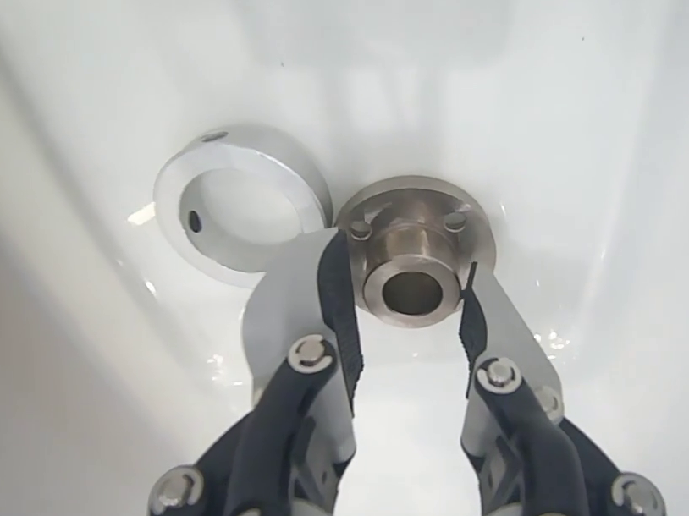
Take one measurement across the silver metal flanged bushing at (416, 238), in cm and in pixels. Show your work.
True span ≈ 4.6 cm
Edges: (401, 177), (437, 321)
Span in pixels = √((437 − 401)² + (321 − 177)²) = 148 px
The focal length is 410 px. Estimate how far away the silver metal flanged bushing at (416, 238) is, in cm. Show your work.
Depth = focal length × true span ÷ span in pixels = 410 × 4.6 ÷ 148 = 12.7 cm
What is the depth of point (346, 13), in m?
0.099
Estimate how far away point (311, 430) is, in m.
0.078
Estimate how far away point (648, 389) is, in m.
0.191
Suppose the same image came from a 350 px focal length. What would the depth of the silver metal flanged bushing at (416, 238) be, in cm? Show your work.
Depth = focal length × true span ÷ span in pixels = 350 × 4.6 ÷ 148 = 10.9 cm
